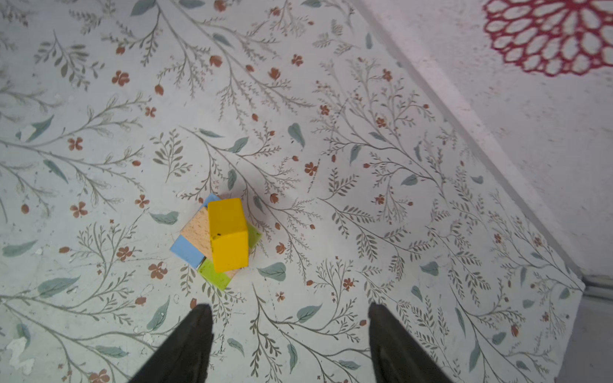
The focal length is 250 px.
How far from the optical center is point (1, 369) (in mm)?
199

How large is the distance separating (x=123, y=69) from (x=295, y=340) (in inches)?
13.54

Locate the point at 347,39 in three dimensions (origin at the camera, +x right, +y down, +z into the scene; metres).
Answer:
(0.061, -0.216, 0.368)

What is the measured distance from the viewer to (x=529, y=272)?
43.7 cm

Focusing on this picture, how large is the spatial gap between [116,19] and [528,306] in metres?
0.69

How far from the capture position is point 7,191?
0.21 meters

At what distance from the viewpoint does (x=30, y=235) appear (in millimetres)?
214

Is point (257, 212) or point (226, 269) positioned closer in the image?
point (226, 269)

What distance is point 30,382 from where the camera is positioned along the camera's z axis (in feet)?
0.67

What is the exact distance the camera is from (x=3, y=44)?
0.22 m

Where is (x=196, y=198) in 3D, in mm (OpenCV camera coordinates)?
(-123, 7, 269)

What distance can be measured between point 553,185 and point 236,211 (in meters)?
0.52

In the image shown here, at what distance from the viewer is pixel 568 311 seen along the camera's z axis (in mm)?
455

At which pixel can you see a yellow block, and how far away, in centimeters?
(227,236), 19.2 centimeters

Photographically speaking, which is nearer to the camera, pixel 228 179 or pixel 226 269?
pixel 226 269

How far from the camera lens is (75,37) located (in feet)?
0.80

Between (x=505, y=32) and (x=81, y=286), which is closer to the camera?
(x=81, y=286)

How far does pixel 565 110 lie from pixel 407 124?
0.20m
